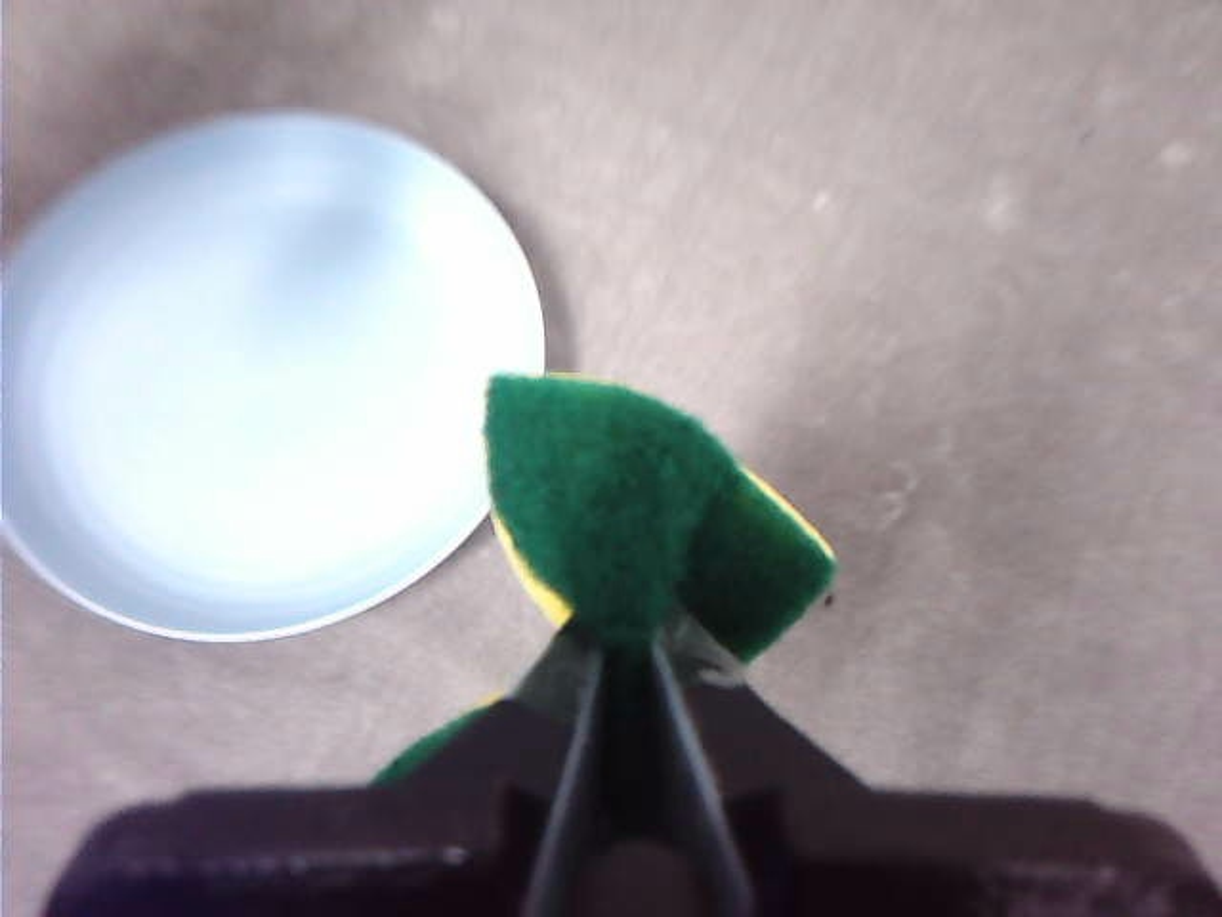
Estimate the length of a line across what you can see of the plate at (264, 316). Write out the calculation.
Physical size ≈ 19.9 cm
Edge pixels: (273, 113), (273, 635)
Size in pixels = 635 − 113 = 522 px
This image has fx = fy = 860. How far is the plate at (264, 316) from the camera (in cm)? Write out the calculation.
Depth = focal length × physical size ÷ size in pixels = 860 × 19.9 ÷ 522 = 32.8 cm
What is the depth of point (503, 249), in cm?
32.6
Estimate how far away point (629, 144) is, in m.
0.36
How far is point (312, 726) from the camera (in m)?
0.29
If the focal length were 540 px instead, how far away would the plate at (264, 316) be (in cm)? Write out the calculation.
Depth = focal length × physical size ÷ size in pixels = 540 × 19.9 ÷ 522 = 20.6 cm
